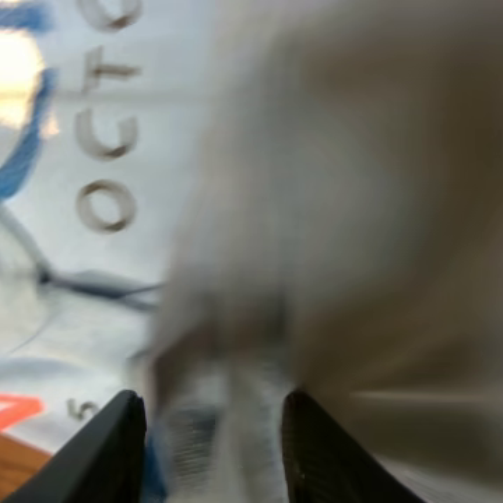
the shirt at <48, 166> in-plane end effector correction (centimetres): 4.4 left and 4.1 up
